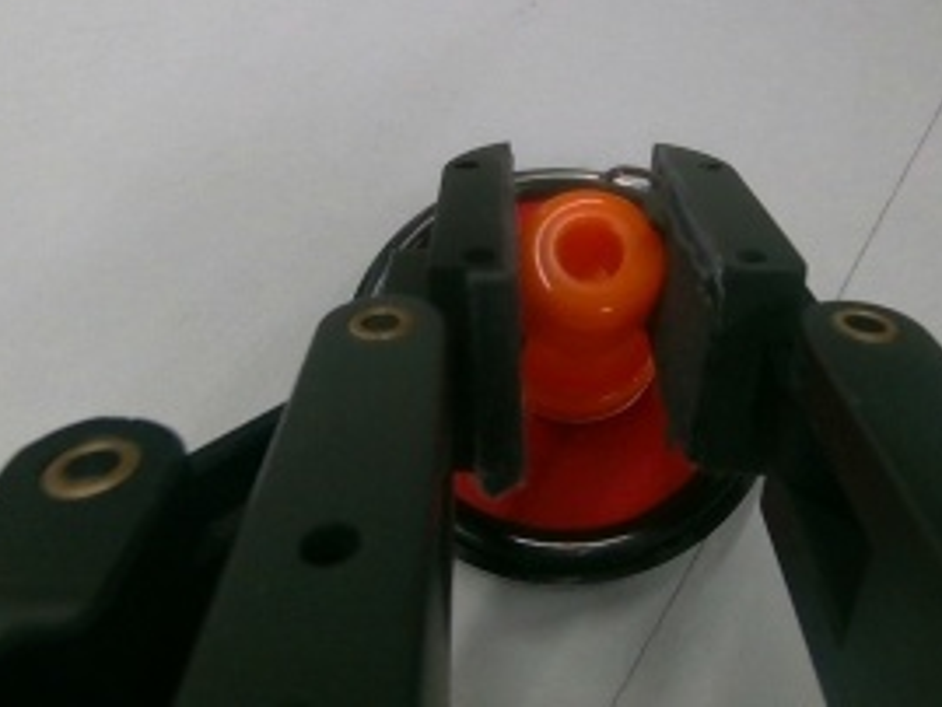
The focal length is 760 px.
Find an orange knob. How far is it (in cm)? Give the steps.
Pixel: (593, 243)
Edges: (590, 190), (596, 417)
Span in pixels = √((596 - 590)² + (417 - 190)²) = 227 px
Physical span ≈ 3.1 cm
Distance = focal length × physical span / span in pixels = 760 × 3.1 / 227 = 10.4 cm
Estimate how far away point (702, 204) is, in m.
0.089
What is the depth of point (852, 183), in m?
0.147
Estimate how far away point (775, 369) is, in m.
0.079
